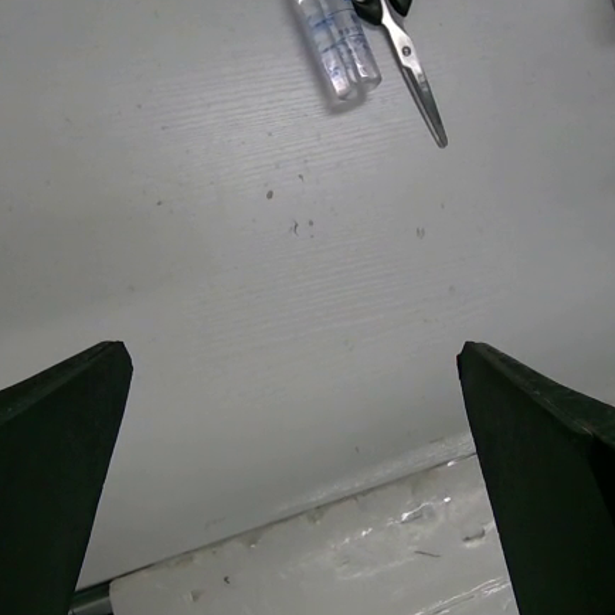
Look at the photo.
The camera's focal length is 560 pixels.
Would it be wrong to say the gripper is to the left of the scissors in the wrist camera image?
No.
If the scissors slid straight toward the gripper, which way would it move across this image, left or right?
Left.
